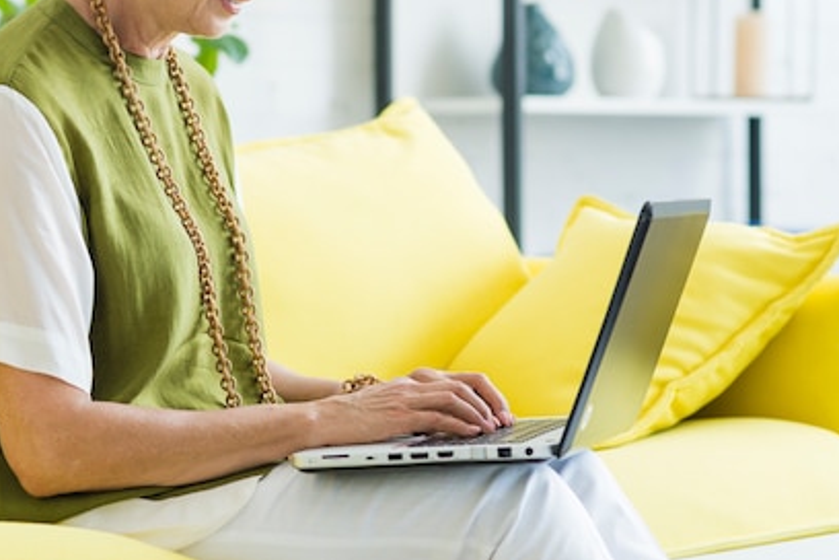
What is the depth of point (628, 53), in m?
3.848
